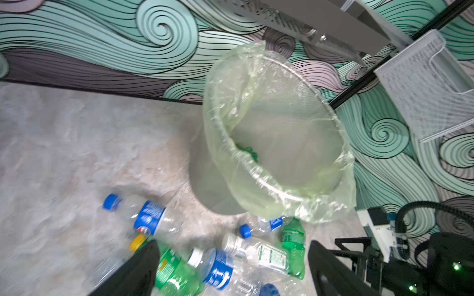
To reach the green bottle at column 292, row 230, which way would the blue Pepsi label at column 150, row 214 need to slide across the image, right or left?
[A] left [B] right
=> [B] right
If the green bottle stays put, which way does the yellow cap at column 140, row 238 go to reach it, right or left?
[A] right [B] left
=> [A] right
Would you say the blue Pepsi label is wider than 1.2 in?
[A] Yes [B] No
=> [A] Yes
